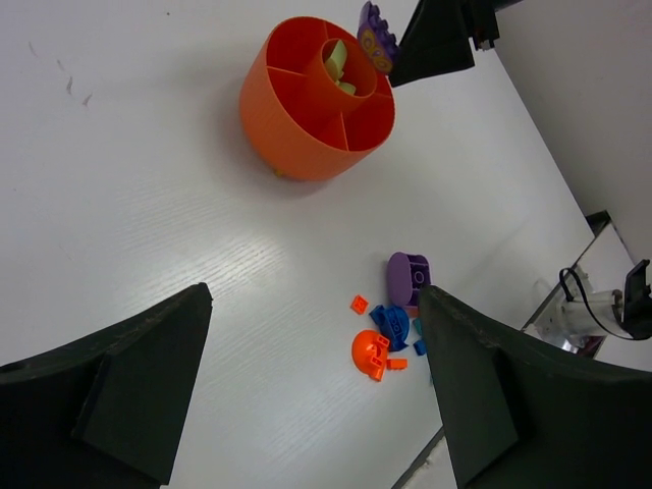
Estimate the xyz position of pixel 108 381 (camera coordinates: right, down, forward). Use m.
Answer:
(-0.046, 0.029, 0.083)

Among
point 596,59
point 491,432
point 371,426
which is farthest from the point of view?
point 596,59

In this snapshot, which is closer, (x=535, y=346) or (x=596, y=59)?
(x=535, y=346)

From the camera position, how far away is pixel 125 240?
33.6cm

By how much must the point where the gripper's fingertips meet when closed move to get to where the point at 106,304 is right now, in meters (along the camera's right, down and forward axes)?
(-0.171, 0.029, 0.167)

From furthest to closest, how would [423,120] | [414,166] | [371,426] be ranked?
[423,120], [414,166], [371,426]

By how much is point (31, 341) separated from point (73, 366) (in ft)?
0.893

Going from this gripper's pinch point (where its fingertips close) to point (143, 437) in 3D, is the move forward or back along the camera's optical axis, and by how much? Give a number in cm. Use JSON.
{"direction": "back", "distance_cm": 5.2}

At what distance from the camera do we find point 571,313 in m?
0.609

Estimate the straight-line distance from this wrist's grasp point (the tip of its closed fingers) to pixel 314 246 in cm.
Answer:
28.6

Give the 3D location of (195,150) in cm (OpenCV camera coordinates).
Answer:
(-13.2, -9.3, 39.2)

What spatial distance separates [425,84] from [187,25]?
364 millimetres

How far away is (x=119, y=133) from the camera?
1.172 feet

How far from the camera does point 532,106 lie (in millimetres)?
849

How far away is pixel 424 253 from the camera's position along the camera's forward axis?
0.521 metres

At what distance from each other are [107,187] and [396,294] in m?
0.310

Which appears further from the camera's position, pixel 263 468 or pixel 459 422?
pixel 263 468

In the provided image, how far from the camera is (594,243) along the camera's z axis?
30.29 inches

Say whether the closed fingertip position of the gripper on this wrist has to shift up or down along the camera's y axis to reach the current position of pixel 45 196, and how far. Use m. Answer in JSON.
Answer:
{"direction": "up", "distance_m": 0.057}

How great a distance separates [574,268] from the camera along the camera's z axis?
689 millimetres

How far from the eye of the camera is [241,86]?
0.441 m

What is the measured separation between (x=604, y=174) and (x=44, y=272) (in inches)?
37.23

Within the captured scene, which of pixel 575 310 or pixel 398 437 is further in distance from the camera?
pixel 575 310

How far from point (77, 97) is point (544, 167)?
75.7 cm

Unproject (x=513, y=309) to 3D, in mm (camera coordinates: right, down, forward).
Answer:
(273, 95, 588)

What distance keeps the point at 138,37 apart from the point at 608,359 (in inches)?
32.93

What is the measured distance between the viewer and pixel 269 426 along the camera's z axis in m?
0.357
